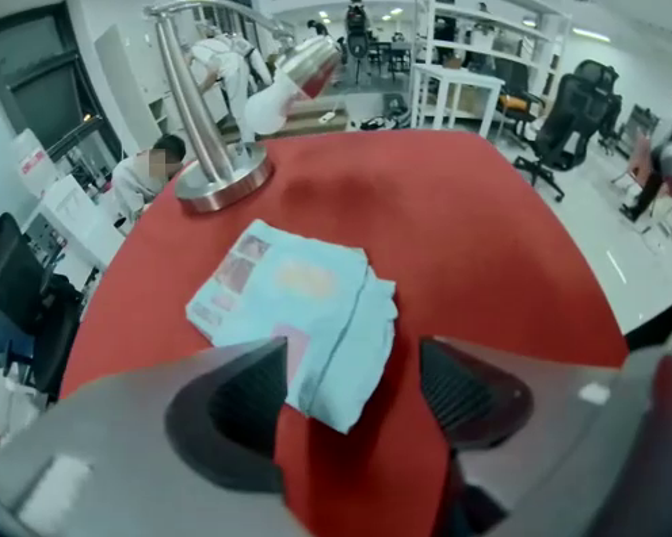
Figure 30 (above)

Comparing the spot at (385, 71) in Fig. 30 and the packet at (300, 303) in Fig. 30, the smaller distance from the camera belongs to the packet at (300, 303) in Fig. 30.
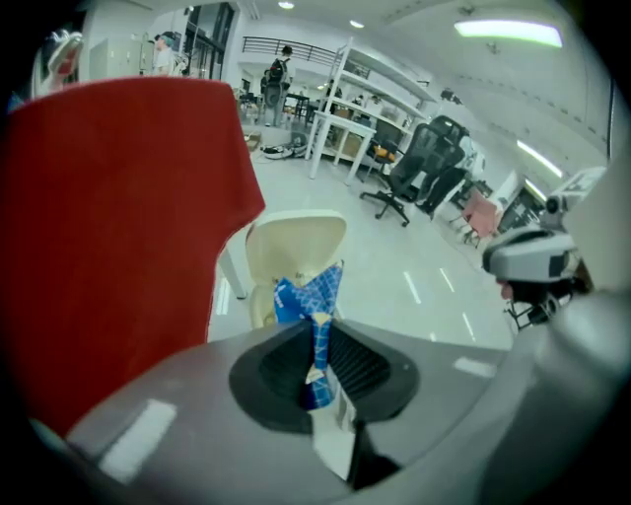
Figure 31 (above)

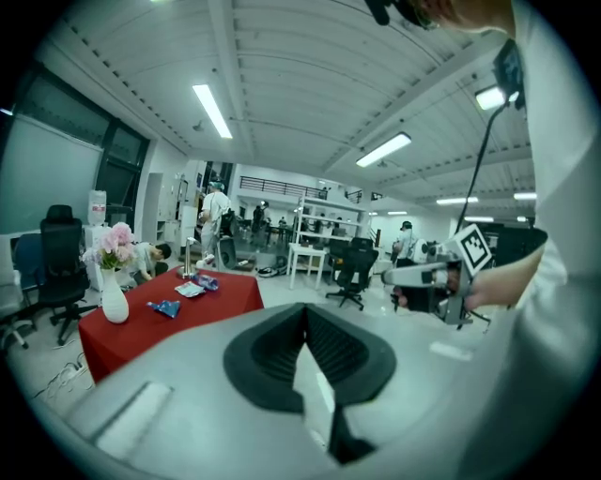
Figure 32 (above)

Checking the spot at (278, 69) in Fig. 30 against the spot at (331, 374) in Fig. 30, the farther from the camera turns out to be the spot at (278, 69) in Fig. 30.
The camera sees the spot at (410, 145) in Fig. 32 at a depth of 1906 mm.
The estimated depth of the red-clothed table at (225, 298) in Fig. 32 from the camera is 631 mm.
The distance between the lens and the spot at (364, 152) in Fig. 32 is 2435 mm.
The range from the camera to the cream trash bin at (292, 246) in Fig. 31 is 274 mm.
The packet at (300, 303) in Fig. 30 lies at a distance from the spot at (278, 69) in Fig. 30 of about 211 mm.
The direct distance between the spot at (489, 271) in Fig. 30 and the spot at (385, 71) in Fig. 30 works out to 4907 mm.
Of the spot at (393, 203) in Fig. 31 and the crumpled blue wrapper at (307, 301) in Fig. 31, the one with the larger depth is the spot at (393, 203) in Fig. 31.
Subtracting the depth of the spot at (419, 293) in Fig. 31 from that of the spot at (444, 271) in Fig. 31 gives 285 mm.
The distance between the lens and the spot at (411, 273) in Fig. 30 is 150 mm.
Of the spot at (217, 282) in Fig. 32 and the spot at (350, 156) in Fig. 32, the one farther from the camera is the spot at (350, 156) in Fig. 32.
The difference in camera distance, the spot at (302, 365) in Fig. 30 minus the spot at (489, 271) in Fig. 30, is -25 mm.
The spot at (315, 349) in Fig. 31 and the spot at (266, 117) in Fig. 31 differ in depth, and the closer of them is the spot at (315, 349) in Fig. 31.
